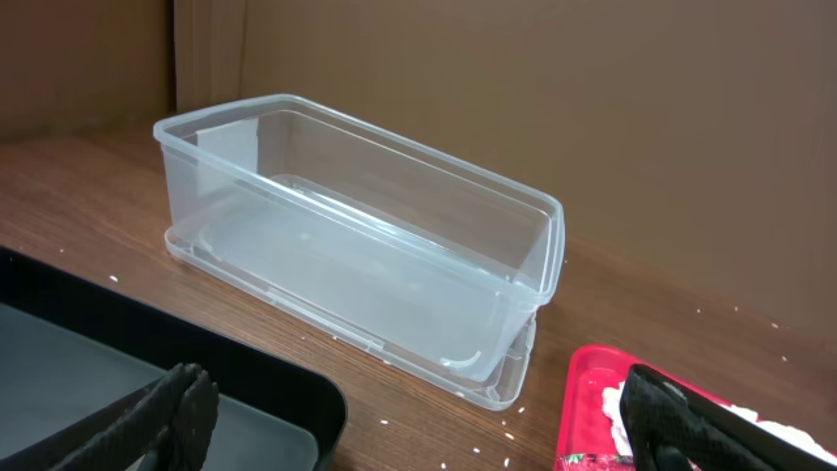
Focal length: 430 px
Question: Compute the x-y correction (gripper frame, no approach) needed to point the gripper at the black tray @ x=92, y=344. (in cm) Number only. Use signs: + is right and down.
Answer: (-20.9, 10.8)

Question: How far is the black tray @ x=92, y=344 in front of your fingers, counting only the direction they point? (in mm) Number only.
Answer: 140

